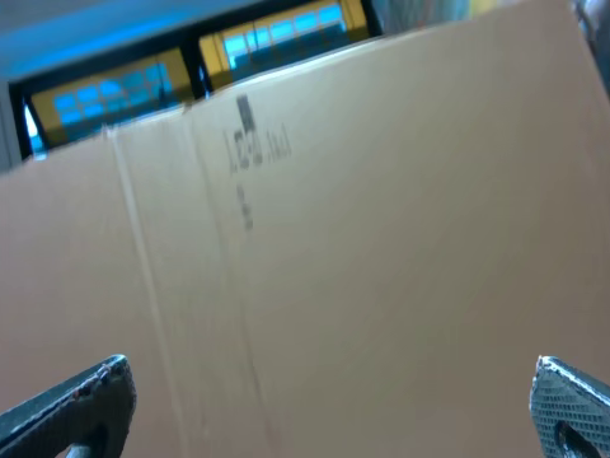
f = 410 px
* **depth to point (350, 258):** 65.9 centimeters
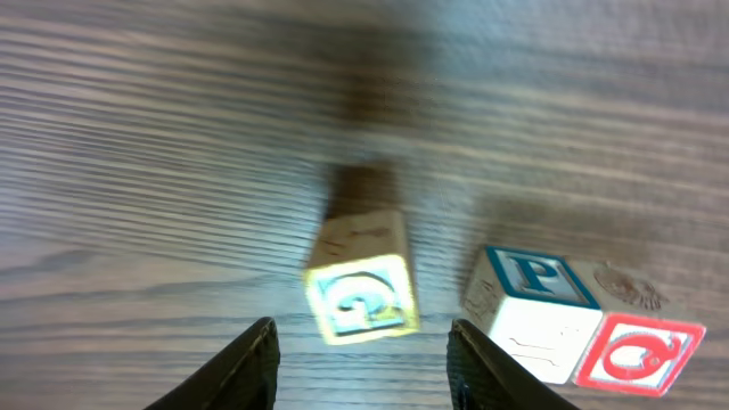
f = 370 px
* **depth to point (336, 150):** 12.1 centimeters
